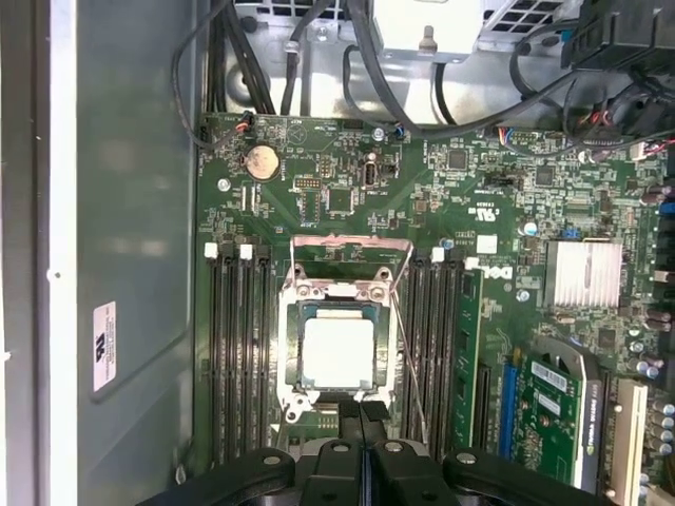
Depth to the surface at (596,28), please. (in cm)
20
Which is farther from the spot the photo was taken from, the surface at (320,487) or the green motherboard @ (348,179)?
green motherboard @ (348,179)
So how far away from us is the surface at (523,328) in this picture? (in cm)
28
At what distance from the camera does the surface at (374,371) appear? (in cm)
27
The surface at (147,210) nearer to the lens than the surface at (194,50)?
yes
